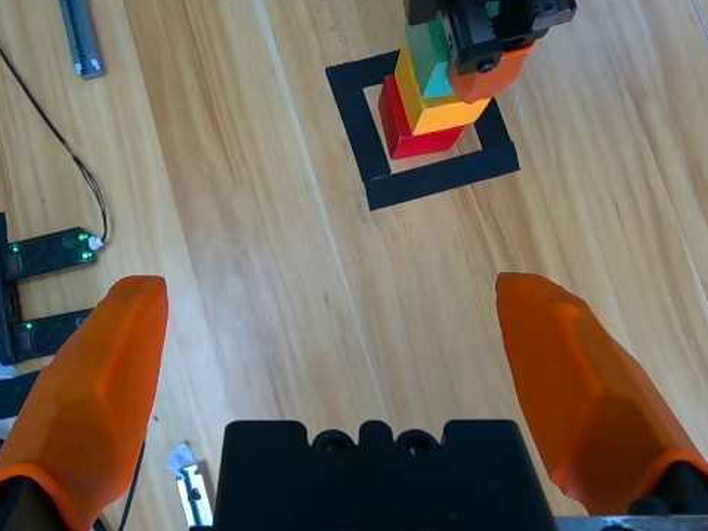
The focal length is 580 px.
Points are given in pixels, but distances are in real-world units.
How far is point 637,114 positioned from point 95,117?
36.0cm

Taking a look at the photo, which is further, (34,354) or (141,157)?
(141,157)

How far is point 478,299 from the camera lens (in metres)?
0.373

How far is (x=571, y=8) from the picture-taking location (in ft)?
0.643

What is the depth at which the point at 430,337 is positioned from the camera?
0.367m

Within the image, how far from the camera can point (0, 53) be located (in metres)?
0.349

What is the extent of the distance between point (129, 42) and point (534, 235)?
0.976ft

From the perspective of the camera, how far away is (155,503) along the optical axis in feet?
1.119

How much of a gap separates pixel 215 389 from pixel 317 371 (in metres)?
0.064

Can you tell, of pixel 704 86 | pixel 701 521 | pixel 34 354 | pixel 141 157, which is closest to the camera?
pixel 701 521

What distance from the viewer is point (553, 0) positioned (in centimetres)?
19.6

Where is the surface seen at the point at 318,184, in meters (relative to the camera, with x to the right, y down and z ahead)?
(-0.024, -0.053, 0.375)

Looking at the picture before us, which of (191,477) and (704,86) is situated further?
(704,86)

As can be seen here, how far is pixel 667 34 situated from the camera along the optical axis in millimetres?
407

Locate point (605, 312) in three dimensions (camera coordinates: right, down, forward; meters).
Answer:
(0.158, 0.030, 0.378)

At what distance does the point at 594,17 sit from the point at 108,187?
347 mm

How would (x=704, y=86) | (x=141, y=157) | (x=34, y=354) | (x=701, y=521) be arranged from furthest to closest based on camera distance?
(x=704, y=86) > (x=141, y=157) > (x=34, y=354) > (x=701, y=521)

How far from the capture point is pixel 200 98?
0.377 metres

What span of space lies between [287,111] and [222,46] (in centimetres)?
6.4

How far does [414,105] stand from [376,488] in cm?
27.2

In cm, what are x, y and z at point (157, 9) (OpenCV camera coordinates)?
(-13.4, -17.4, 38.2)

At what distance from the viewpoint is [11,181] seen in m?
0.360

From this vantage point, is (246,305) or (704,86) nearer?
(246,305)
